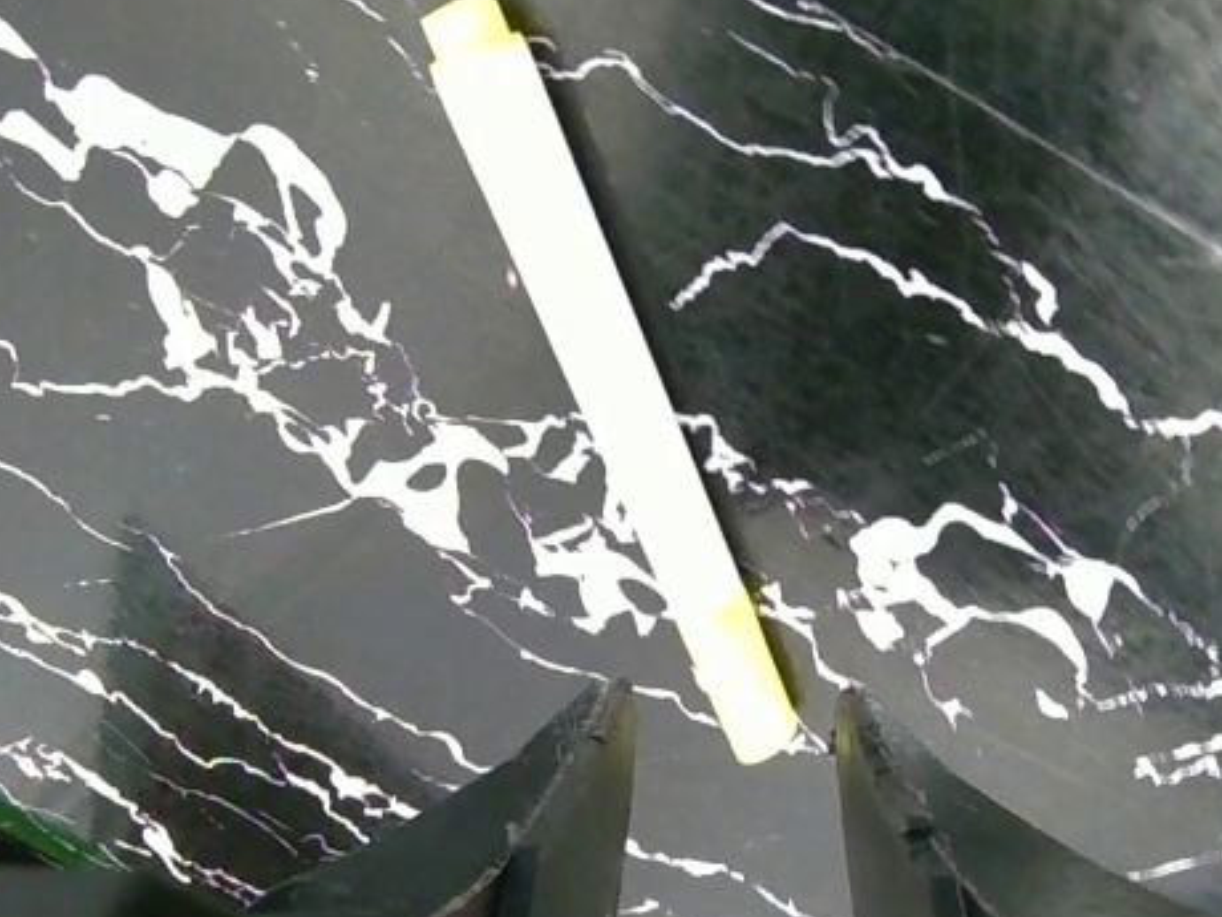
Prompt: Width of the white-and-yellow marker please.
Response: 0.012 meters

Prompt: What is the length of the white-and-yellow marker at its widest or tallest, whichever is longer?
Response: 0.124 meters

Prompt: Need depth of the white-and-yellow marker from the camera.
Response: 0.133 meters

